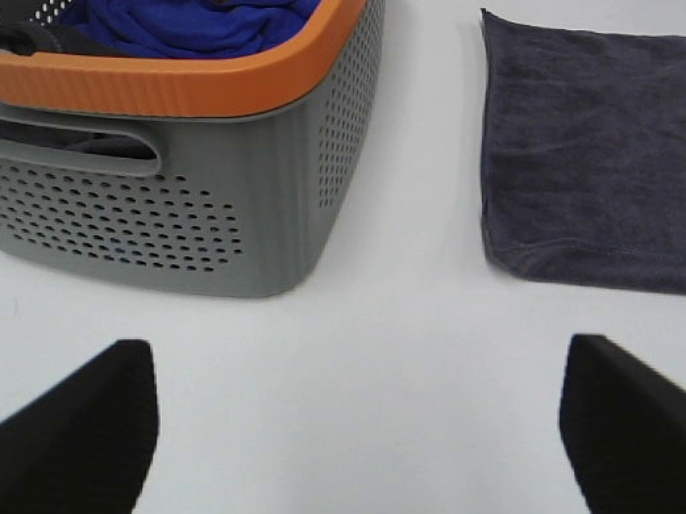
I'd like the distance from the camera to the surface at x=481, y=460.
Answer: I'd estimate 36.1cm.
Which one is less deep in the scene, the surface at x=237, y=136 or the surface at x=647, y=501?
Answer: It looks like the surface at x=647, y=501 is nearer.
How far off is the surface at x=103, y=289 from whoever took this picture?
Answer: About 43.1cm from the camera.
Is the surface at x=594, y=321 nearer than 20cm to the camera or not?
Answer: no
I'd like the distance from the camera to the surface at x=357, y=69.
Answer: Around 40.3cm.
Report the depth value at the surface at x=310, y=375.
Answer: 39.2cm.
